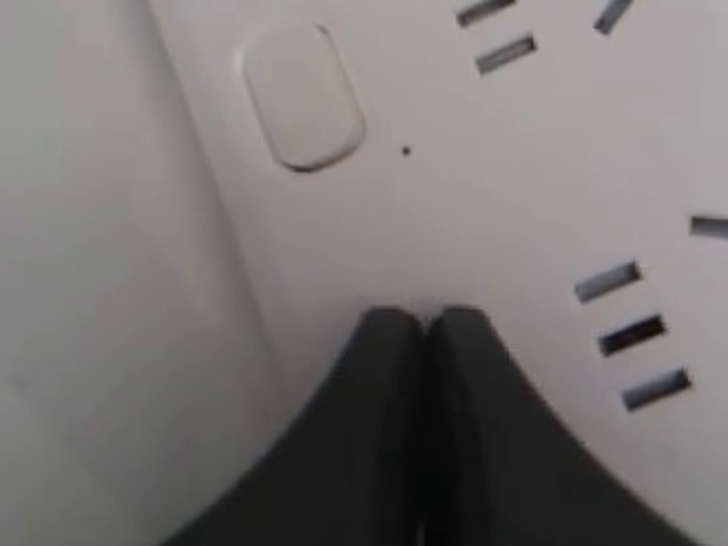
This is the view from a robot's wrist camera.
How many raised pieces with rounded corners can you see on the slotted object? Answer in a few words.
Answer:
Just one.
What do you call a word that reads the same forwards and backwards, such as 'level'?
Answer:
A word that reads the same in both directions is called a palindrome.
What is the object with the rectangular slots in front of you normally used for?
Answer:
It is normally used for plugging in electrical devices to give them power.
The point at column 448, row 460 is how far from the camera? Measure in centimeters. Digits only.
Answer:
9.4
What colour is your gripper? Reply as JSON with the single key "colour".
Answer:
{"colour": "black"}
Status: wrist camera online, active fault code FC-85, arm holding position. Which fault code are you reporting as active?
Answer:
The active fault code is FC-85.
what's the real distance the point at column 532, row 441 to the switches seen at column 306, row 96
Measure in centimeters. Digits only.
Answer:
5.9
